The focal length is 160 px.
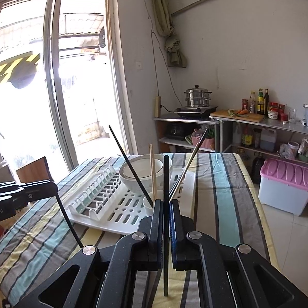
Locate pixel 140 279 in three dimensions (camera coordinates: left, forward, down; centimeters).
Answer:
(2.8, 21.5, 21.9)

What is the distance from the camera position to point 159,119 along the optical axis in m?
1.648

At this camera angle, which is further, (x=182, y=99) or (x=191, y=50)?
(x=182, y=99)

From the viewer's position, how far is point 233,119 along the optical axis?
111.0cm

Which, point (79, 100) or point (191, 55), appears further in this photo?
point (79, 100)

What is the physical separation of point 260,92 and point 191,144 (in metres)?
0.890

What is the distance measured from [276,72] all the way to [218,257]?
168.4cm

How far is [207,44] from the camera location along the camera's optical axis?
1393 millimetres

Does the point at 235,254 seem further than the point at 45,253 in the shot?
No

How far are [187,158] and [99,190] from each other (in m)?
0.361

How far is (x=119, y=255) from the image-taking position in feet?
0.200

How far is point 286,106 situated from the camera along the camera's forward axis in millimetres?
1054

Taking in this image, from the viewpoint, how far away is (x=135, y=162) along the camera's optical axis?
19.58 inches

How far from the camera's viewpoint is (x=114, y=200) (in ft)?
1.440

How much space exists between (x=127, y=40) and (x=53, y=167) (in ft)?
4.550

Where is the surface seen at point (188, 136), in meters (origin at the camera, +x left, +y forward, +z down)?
(-0.351, 1.588, -0.179)

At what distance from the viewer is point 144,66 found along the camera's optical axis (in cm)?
147.4
